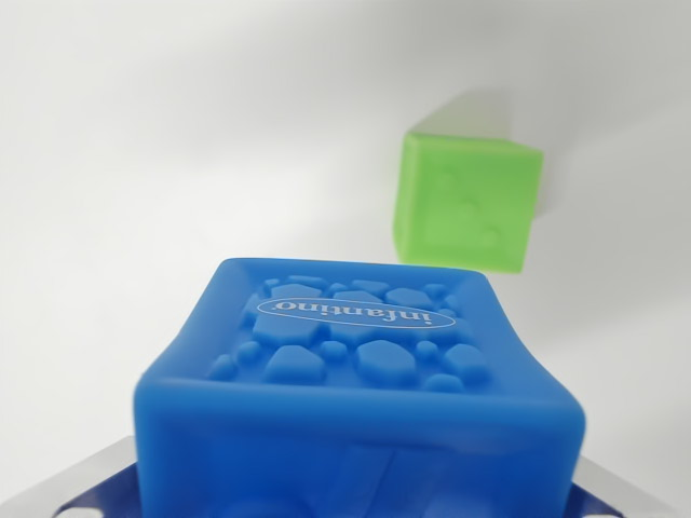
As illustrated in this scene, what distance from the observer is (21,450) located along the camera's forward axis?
0.332 m

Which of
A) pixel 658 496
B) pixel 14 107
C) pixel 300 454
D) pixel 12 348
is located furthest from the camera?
pixel 658 496

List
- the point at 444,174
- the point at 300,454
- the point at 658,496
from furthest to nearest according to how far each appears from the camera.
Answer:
the point at 658,496
the point at 444,174
the point at 300,454

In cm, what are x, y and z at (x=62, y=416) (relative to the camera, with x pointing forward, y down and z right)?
(32.5, 9.2, -17.2)

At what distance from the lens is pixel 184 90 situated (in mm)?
270

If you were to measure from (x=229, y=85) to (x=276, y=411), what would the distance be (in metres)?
0.232

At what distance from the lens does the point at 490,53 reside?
26.4cm

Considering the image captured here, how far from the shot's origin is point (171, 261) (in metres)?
0.296

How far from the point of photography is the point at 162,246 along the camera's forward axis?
0.294 meters

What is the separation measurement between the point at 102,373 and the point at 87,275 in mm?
60

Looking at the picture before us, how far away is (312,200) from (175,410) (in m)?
0.223

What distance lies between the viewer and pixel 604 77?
267 mm

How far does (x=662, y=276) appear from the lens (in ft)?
0.973

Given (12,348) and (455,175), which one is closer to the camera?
(455,175)

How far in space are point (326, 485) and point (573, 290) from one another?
259 mm

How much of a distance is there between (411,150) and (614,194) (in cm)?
11.7

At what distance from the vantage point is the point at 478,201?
234mm

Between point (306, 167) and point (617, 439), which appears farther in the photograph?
point (617, 439)

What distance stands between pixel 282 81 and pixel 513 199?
0.410ft

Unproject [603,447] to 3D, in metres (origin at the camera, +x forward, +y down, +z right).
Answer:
(0.328, 0.111, 0.148)

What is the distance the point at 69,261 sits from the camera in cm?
29.6

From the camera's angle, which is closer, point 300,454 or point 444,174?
point 300,454

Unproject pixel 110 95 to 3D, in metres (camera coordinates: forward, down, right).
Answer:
(0.271, -0.081, -0.120)
